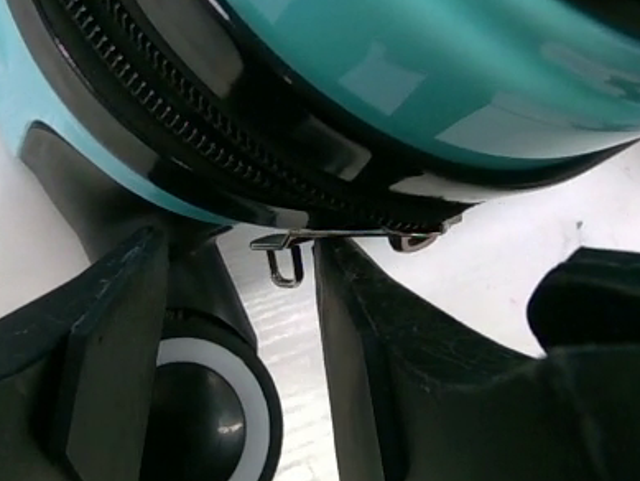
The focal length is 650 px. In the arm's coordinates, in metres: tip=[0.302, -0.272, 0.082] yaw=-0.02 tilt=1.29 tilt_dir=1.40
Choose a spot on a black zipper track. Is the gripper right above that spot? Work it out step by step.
Black zipper track: pixel (296, 186)
Going straight down, the gripper lands at: (240, 242)
Offset right in the picture ≈ 0.000 m
Offset up in the picture ≈ 0.005 m
Picture right, in the arm's axes = (cos(yaw), sin(yaw)) = (cos(-0.02), sin(-0.02)) = (1.000, -0.020)
Picture up, in the arm's axes = (-sin(yaw), cos(yaw)) = (0.020, 1.000)
Move = offset right × picture right + offset up × picture up = 0.000 × (1.000, -0.020) + 0.005 × (0.020, 1.000) = (0.000, 0.005) m
New position = tip + move = (0.302, -0.272) + (0.000, 0.005) = (0.302, -0.267) m
Length of the move = √(0.000² + 0.005²) = 0.005 m
Lined up (within 0.02 m)? 0.005 < 0.02, so yes
